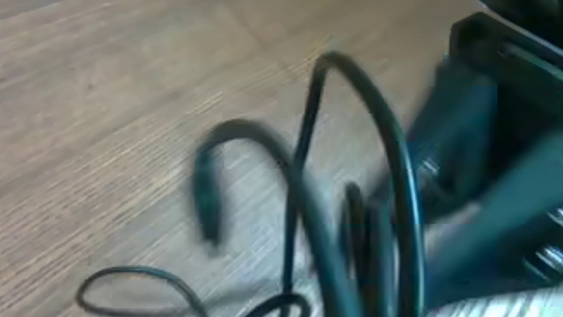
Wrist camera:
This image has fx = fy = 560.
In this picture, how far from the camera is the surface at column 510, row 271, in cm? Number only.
16.2
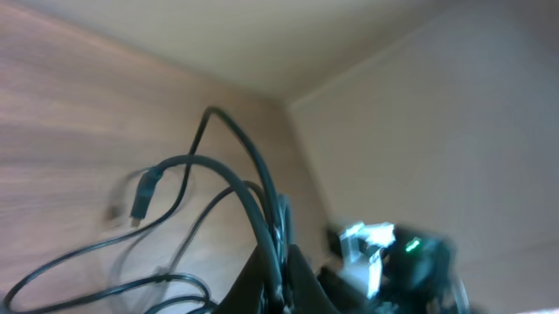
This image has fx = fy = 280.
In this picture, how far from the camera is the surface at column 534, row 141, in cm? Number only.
66.5
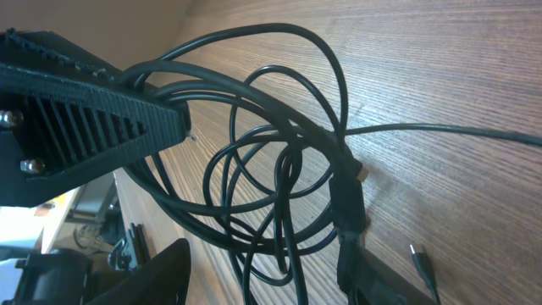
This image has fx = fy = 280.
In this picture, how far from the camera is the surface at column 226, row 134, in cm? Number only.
41.7
